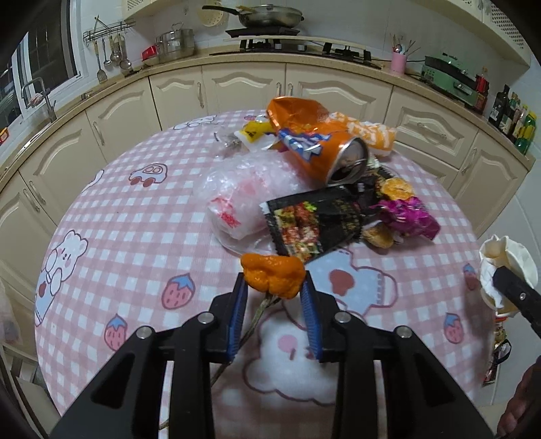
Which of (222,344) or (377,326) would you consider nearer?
(222,344)

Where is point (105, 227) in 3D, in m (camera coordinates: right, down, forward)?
(-0.186, 0.001, 0.178)

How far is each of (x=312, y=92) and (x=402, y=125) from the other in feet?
1.215

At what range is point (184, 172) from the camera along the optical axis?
0.230 meters

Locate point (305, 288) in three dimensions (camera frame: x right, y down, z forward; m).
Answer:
(0.017, 0.031, 0.100)

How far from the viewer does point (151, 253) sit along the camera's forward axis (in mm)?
160

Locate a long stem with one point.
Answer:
[251, 328]

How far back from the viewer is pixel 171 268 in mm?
152

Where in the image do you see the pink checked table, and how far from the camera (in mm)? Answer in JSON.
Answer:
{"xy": [136, 219], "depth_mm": 185}

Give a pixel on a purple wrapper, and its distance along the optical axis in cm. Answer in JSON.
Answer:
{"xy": [406, 216], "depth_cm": 13.8}

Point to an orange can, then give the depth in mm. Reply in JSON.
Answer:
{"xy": [324, 156], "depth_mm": 147}

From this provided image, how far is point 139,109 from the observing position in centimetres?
85.0

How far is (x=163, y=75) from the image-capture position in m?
0.772

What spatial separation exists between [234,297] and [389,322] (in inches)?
4.52

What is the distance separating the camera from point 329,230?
0.159 meters

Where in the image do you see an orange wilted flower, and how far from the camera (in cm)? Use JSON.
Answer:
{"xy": [272, 276], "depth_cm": 10.3}

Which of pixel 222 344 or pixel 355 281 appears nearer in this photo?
pixel 222 344

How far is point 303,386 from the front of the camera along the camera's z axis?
10.0 cm

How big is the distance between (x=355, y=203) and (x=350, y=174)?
0.089 ft

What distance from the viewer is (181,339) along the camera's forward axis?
61mm

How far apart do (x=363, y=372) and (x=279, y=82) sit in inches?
34.57

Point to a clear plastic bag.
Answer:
(242, 193)

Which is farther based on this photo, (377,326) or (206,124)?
(206,124)
